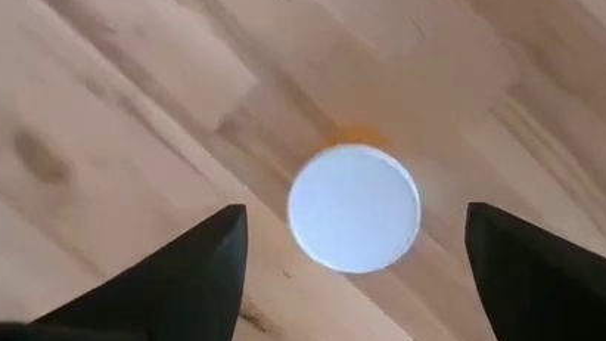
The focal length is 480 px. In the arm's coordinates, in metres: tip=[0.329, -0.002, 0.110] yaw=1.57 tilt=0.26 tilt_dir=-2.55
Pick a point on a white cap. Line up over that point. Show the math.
White cap: at (353, 194)
Where the gripper would land: (371, 179)
Offset right in the image ≈ -0.006 m
Offset up in the image ≈ -0.005 m
Image right, in the arm's axes = (cos(yaw), sin(yaw)) = (cos(1.57), sin(1.57)) = (0.001, 1.000)
Image up, in the arm's axes = (-sin(yaw), cos(yaw)) = (-1.000, 0.001)
Move = offset right × image right + offset up × image up = -0.006 × (0.001, 1.000) + (-0.005) × (-1.000, 0.001) = (0.005, -0.006) m
Goal = tip + move = (0.329, -0.002) + (0.005, -0.006) = (0.334, -0.008) m
Distance to move = √(0.005² + (-0.006)²) = 0.008 m
Already lined up (within 0.02 m)? 0.008 < 0.02, so yes
